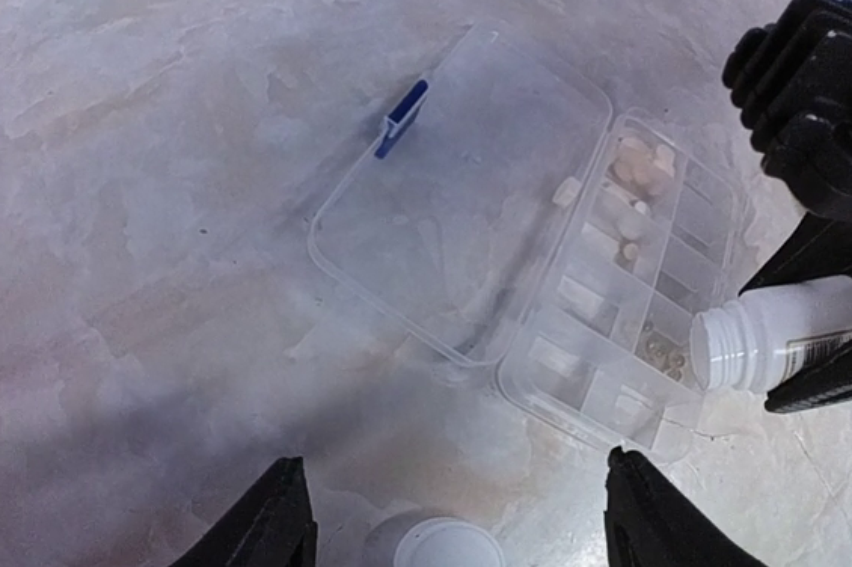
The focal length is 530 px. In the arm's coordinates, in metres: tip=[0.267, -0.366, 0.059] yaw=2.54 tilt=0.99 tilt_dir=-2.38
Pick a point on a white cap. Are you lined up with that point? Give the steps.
White cap: at (442, 548)
Going straight down, the gripper lands at: (406, 483)
Gap right in the picture ≈ 0.011 m
Gap up in the picture ≈ -0.019 m
Picture right, in the arm's axes = (cos(yaw), sin(yaw)) = (cos(2.54), sin(2.54)) = (-0.824, 0.566)
Picture up, in the arm's axes = (-sin(yaw), cos(yaw)) = (-0.566, -0.824)
Move = gap right × picture right + gap up × picture up = 0.011 × (-0.824, 0.566) + (-0.019) × (-0.566, -0.824) = (0.002, 0.022) m
New position = tip + move = (0.267, -0.366) + (0.002, 0.022) = (0.269, -0.344) m
Length of the move = √(0.002² + 0.022²) = 0.022 m
Lined up (within 0.02 m)? 0.022 ≥ 0.02, so no
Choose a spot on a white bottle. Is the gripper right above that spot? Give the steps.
White bottle: at (750, 344)
Going straight down, the gripper lands at: (406, 483)
Gap right in the picture ≈ 0.090 m
Gap up in the picture ≈ 0.030 m
Picture right, in the arm's axes = (cos(yaw), sin(yaw)) = (cos(2.54), sin(2.54)) = (-0.824, 0.566)
Picture up, in the arm's axes = (-sin(yaw), cos(yaw)) = (-0.566, -0.824)
Move = gap right × picture right + gap up × picture up = 0.090 × (-0.824, 0.566) + 0.030 × (-0.566, -0.824) = (-0.091, 0.026) m
New position = tip + move = (0.267, -0.366) + (-0.091, 0.026) = (0.176, -0.340) m
Length of the move = √((-0.091)² + 0.026²) = 0.095 m
Lined up (within 0.02 m)? 0.095 ≥ 0.02, so no
